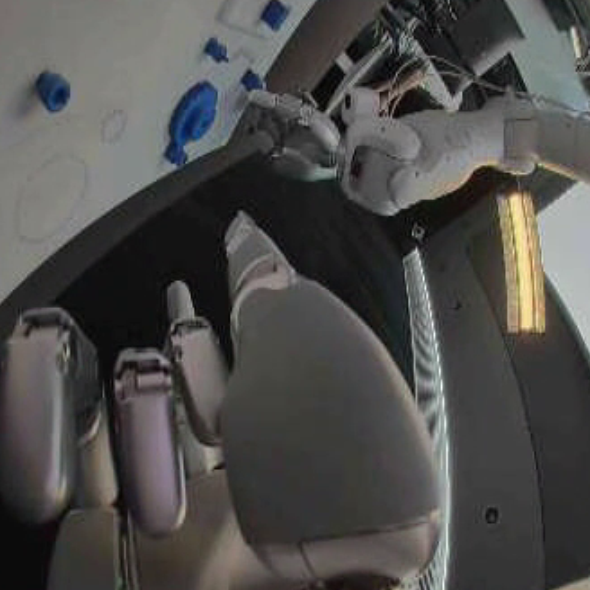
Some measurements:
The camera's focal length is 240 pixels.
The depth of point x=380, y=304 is 1.74 m.
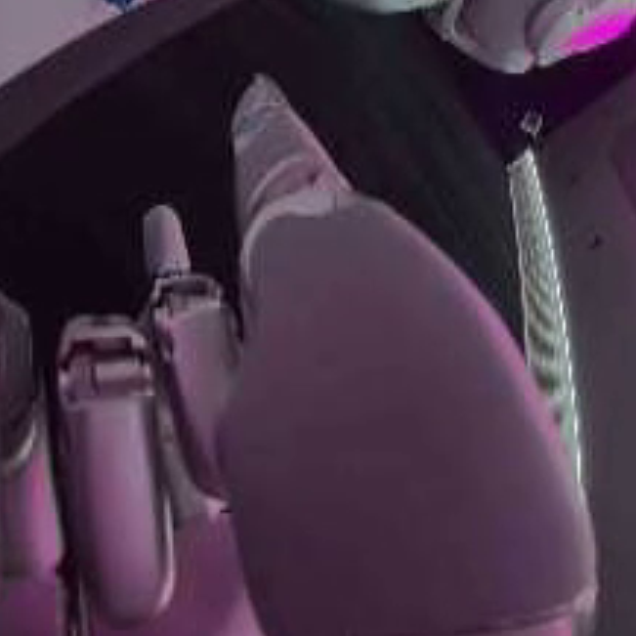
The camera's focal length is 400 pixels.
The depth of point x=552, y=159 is 2.22 m.
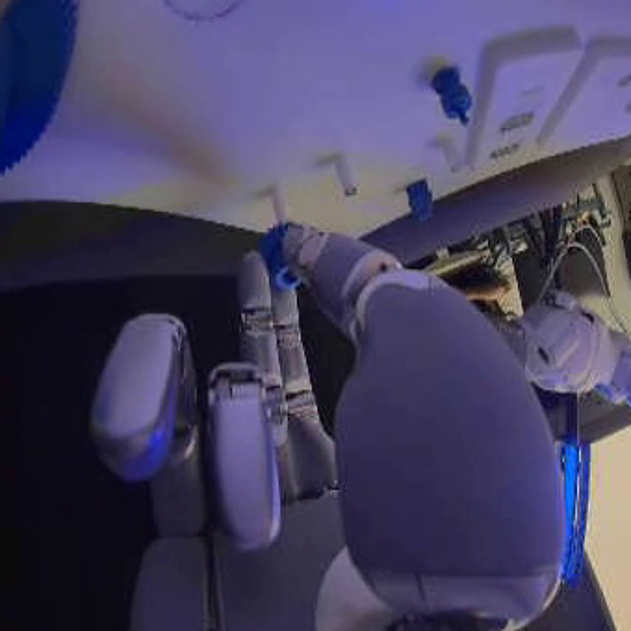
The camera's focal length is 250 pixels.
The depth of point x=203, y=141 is 0.09 m.
